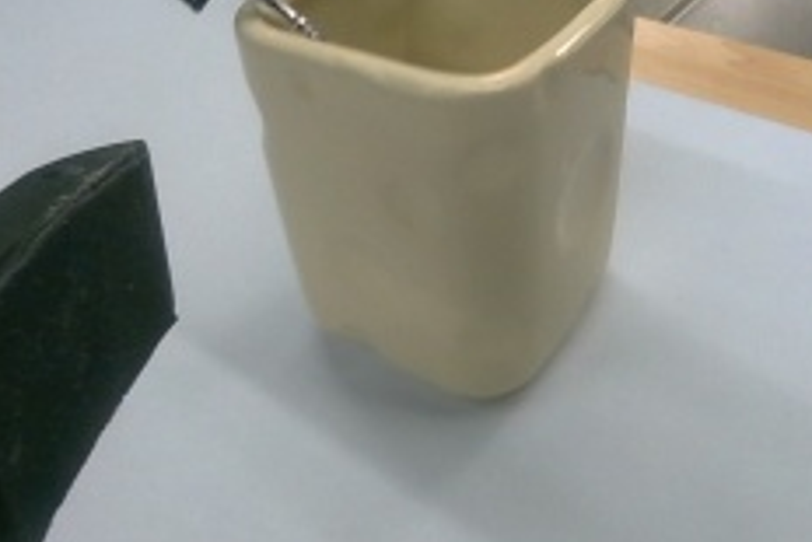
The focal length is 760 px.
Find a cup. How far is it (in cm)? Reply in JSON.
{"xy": [449, 166], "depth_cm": 16.4}
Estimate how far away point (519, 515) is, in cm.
19.4
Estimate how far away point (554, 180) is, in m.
0.18
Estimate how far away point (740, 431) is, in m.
0.21
